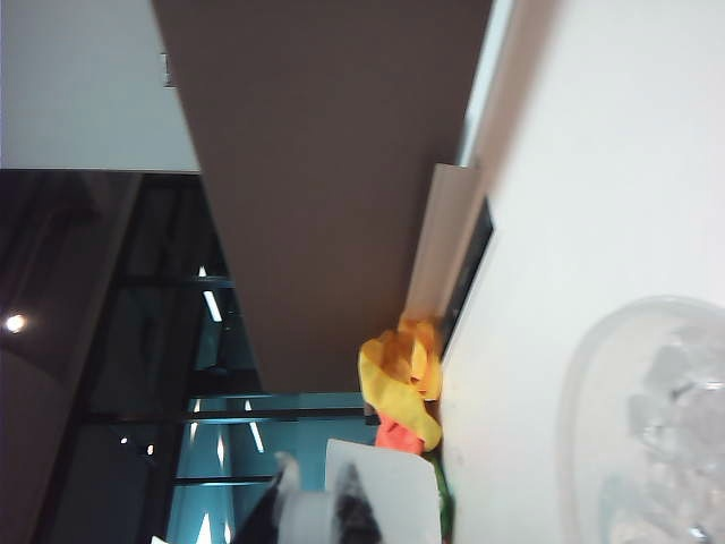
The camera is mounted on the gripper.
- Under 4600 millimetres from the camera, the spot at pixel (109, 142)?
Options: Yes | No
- Yes
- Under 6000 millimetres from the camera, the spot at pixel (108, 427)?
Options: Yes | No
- Yes
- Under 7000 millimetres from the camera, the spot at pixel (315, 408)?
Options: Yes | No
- Yes
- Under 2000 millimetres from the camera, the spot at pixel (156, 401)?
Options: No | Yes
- No
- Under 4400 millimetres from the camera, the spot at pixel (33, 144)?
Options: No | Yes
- Yes
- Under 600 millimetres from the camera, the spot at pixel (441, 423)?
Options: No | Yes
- No
